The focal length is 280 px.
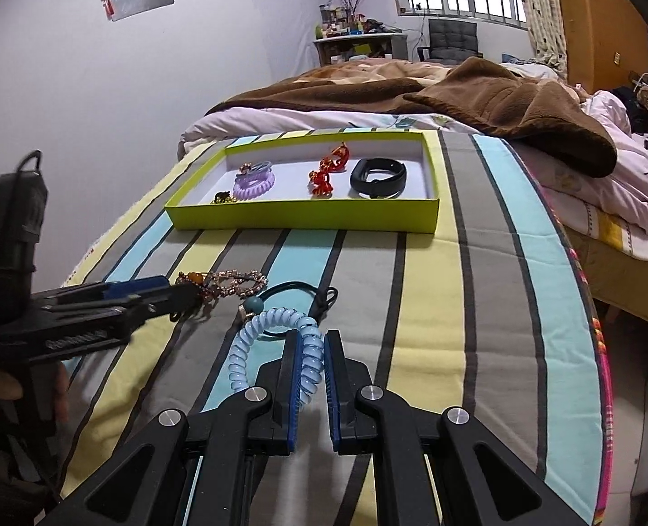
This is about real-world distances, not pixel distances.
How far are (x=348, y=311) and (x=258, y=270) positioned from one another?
85 mm

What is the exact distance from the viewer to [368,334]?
168mm

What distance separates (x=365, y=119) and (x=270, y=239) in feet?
1.44

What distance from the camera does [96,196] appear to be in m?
0.96

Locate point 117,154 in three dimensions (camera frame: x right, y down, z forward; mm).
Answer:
(-982, -536, 990)

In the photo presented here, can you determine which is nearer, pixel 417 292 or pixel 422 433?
pixel 422 433

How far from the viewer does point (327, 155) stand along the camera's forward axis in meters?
0.34

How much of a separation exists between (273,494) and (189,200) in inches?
12.54

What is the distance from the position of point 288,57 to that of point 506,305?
2333mm

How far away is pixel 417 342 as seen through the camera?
157mm

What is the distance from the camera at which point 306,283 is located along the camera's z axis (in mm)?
202

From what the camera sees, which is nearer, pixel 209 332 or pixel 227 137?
pixel 209 332

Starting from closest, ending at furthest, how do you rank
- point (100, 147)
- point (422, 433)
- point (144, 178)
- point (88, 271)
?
1. point (422, 433)
2. point (88, 271)
3. point (100, 147)
4. point (144, 178)

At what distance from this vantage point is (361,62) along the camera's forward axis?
1277 mm

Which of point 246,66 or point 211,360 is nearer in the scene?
point 211,360

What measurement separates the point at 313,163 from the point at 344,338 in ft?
0.80

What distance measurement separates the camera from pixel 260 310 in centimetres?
18.6

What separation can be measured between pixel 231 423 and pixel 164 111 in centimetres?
158.4

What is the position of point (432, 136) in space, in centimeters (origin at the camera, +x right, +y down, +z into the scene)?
(16.4, -18.8, 36.3)

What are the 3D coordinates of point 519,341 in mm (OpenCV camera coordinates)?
(125, 48, 140)

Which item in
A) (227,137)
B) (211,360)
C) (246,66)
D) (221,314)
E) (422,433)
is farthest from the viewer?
(246,66)

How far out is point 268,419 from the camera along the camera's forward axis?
0.225 feet

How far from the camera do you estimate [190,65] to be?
114.0cm
